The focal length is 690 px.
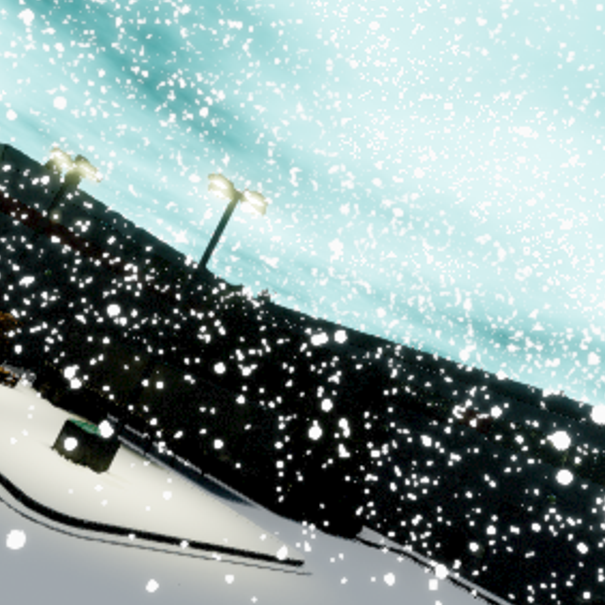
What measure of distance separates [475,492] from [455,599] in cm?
893

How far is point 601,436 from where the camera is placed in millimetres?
36467

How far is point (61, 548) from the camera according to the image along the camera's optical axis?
14.6 m

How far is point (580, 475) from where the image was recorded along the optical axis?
120 ft

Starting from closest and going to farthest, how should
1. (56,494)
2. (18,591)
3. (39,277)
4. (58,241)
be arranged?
(18,591) < (56,494) < (58,241) < (39,277)

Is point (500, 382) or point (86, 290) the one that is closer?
point (500, 382)

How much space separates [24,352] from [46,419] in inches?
666

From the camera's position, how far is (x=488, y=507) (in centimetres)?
3861

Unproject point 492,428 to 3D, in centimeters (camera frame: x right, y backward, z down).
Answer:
(1112, -4022, 708)

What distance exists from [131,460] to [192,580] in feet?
37.9

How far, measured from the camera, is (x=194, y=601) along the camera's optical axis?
1503 centimetres

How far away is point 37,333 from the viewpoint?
43.3m

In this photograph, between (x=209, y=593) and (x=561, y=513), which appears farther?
(x=561, y=513)

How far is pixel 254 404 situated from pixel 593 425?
1892cm

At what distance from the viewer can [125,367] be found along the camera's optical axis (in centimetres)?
3506

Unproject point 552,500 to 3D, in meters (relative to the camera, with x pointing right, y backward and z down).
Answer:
(13.22, -36.63, 10.22)

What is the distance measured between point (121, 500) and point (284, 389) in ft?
55.1

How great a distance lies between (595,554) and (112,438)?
83.4 ft

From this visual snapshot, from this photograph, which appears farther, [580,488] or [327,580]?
[580,488]

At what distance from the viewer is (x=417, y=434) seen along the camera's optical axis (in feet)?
140

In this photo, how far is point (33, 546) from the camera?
45.9ft

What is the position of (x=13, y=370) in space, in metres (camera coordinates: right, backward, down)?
(-16.21, -40.48, 3.58)

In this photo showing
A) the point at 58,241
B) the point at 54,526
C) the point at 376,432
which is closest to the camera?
the point at 54,526
